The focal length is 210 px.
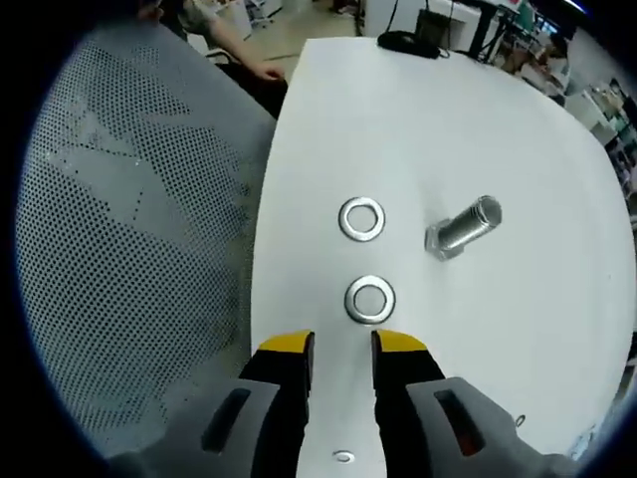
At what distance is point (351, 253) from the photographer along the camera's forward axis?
15.5 cm

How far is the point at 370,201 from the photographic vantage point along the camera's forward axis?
0.542 feet

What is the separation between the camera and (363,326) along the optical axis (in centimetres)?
14.0

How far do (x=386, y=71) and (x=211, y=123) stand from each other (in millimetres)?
242

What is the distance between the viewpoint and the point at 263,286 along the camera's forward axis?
15.1 cm

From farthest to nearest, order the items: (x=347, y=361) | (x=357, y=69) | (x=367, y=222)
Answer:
(x=357, y=69), (x=367, y=222), (x=347, y=361)

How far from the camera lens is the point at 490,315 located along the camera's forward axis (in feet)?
0.44

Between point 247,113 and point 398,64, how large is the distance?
24.1 centimetres

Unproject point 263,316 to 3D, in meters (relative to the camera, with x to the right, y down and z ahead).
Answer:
(-0.053, 0.059, 0.145)

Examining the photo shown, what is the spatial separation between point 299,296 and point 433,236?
10.9 centimetres

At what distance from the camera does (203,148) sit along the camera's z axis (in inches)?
5.56

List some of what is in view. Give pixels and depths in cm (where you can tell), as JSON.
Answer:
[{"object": "smaller washer", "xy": [342, 457]}, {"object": "white table", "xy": [419, 119], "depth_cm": 19.1}, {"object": "threaded bolt", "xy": [463, 227], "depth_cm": 11.4}]

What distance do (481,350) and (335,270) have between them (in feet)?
0.47

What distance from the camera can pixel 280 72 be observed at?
1.742 feet

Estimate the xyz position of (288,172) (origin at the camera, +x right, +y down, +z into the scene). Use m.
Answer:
(-0.041, -0.058, 0.178)

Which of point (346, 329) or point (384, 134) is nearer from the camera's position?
point (346, 329)

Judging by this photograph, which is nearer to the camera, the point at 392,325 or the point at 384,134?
the point at 392,325

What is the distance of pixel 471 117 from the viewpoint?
0.19 meters
